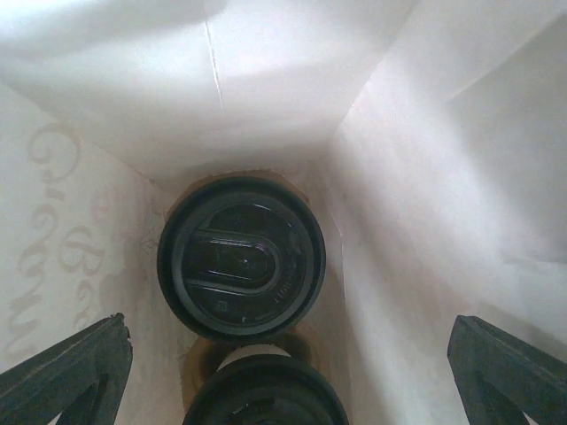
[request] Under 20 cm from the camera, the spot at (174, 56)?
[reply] Yes.
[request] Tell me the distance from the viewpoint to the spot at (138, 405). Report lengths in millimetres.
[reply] Roughly 187 mm from the viewpoint.
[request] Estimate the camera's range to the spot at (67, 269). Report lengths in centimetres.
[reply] I'd estimate 13.9 cm.
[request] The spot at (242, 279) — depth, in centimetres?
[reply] Somewhere near 17.6 cm.
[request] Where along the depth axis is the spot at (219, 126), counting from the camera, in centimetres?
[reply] 15.7 cm or so.
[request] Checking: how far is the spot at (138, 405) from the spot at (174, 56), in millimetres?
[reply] About 180 mm apart.
